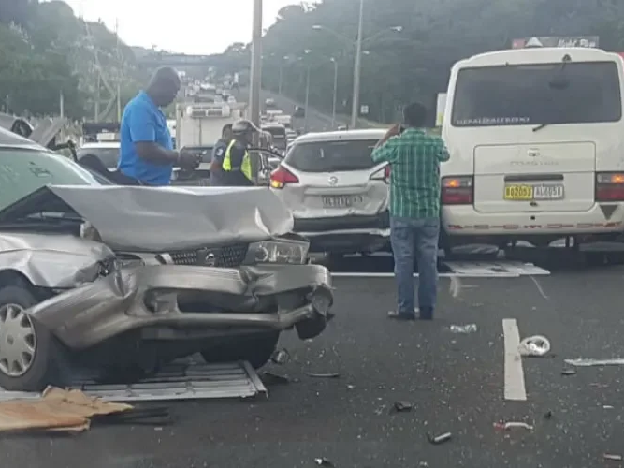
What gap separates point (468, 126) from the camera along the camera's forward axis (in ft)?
30.3

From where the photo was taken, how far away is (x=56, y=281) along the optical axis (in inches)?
176

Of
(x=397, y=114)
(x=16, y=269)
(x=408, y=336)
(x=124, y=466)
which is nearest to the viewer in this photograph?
(x=124, y=466)

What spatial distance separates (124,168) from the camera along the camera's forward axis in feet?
20.7

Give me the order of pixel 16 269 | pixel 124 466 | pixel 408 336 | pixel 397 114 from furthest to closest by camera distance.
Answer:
pixel 397 114 → pixel 408 336 → pixel 16 269 → pixel 124 466

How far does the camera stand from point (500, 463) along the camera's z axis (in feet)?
12.9

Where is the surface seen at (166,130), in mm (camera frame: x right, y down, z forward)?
(-871, -617, 6325)

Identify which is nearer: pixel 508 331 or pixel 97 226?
pixel 97 226

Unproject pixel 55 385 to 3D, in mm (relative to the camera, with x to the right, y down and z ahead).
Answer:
(-1099, 648, 4543)

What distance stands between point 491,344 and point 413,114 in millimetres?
1776

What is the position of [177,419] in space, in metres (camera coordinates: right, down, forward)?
(-0.57, 0.78, 4.45)

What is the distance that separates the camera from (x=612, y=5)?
26.0 feet

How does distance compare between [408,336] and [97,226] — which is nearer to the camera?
[97,226]

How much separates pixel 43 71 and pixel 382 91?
8.73 ft

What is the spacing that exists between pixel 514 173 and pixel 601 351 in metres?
3.23

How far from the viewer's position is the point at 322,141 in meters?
9.73

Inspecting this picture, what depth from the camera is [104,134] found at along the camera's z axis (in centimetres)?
1022

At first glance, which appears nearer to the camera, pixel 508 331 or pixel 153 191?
pixel 153 191

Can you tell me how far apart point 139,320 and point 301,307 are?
85 cm

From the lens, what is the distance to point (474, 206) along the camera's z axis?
9101mm

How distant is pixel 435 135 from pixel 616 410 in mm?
3039

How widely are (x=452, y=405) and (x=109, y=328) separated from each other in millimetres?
1565

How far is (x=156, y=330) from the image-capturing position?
4477 mm
